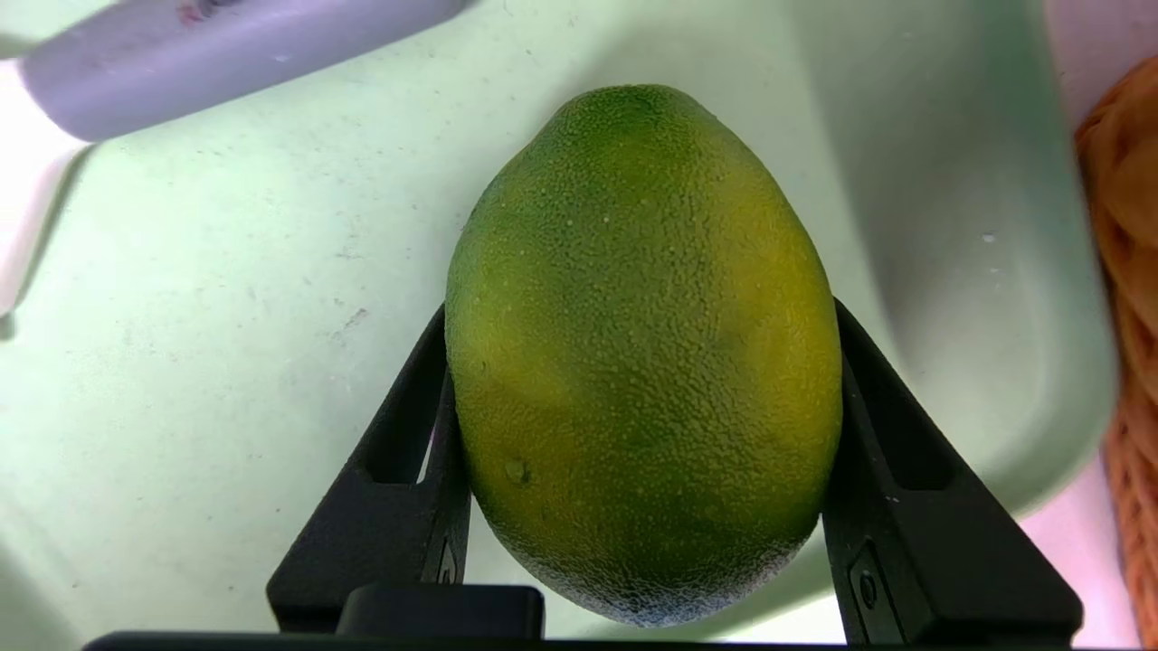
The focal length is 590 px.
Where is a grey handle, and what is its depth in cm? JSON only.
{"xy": [163, 57], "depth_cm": 10.3}
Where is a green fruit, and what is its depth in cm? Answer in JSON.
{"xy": [645, 340], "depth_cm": 8.2}
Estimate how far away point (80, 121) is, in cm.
10.9
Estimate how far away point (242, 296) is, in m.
0.13
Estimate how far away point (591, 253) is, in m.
0.08
